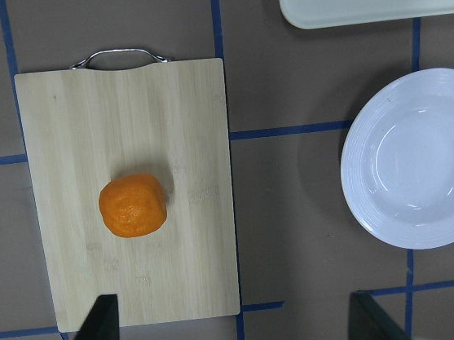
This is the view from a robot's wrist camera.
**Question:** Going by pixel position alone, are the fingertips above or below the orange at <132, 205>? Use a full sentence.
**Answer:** In the image, the fingertips are below the orange at <132, 205>.

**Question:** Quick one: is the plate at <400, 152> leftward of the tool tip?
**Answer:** No

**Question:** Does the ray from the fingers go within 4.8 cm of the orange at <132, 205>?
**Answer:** No

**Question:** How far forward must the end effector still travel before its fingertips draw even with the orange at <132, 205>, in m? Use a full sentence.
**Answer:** Ignoring sideways offset, the orange at <132, 205> is ahead of the fingertips along the tool axis by 0.244 m.

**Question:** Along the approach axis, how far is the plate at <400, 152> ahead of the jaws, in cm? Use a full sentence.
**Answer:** The forward distance from the fingertips along the tool axis to the plate at <400, 152> is 32.7 cm.

